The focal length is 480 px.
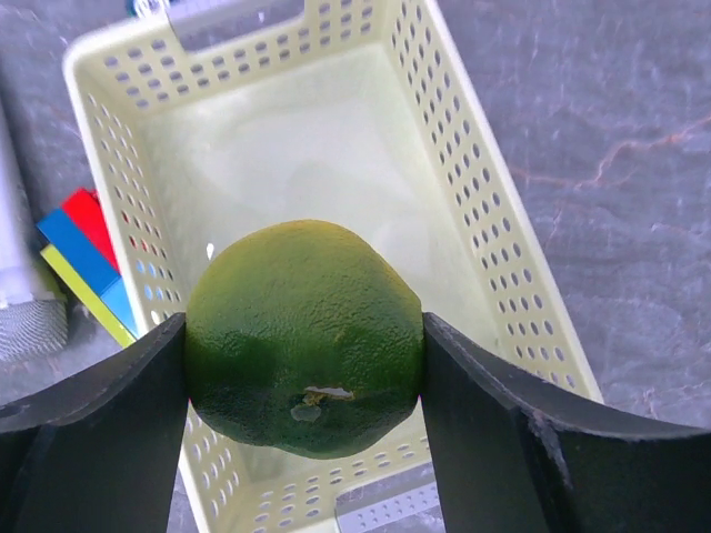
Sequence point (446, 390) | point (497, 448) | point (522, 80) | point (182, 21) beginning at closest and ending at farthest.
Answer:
1. point (497, 448)
2. point (446, 390)
3. point (182, 21)
4. point (522, 80)

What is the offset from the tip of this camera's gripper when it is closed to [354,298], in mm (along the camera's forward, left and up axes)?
(-29, -15, 9)

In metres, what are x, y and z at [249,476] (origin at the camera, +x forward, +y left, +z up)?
(0.303, 0.069, -0.136)

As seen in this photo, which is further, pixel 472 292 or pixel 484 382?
pixel 472 292

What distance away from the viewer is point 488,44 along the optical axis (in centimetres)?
36.2

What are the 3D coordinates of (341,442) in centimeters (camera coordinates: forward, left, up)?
(12.5, 0.4, -4.6)

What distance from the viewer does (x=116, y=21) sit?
0.343 metres

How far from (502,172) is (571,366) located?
0.356ft

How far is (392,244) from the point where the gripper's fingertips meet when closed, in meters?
0.193

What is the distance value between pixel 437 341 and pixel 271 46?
0.265 meters

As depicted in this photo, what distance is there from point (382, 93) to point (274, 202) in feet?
0.363

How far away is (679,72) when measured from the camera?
0.370 m

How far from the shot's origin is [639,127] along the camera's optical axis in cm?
36.2

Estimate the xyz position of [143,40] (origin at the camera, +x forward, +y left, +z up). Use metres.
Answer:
(0.262, 0.120, 0.129)

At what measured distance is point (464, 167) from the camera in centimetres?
30.2

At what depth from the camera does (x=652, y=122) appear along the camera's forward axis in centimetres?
36.3

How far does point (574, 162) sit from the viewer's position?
355mm

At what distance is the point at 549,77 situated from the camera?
363 mm

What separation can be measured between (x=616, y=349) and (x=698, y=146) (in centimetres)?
15.9

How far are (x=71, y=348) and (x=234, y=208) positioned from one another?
14.7cm

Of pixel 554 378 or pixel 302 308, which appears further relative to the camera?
pixel 554 378

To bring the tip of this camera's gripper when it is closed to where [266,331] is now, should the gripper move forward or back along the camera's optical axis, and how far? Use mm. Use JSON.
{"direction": "back", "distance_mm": 34}

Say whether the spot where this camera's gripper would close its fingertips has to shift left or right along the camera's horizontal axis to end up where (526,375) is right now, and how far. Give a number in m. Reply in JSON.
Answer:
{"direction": "right", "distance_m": 0.049}

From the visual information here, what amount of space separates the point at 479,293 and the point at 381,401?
22.8 cm

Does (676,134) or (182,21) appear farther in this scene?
(676,134)

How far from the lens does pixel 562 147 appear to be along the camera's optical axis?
356 millimetres

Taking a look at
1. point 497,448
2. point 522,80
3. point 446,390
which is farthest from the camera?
point 522,80
